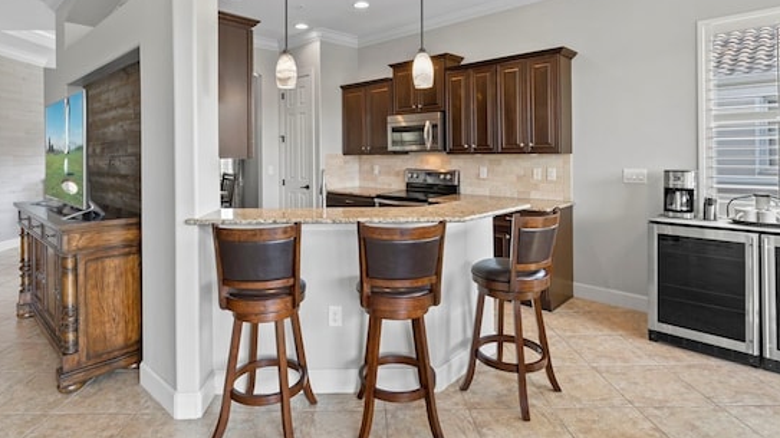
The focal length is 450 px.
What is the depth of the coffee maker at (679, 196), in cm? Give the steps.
Endpoints: (679, 169), (679, 216)
Actual span: about 35.5 cm
Apparent span = 216 - 169 = 47 px
Distance = focal length * actual span / apparent span = 450 * 35.5 / 47 = 339.9 cm
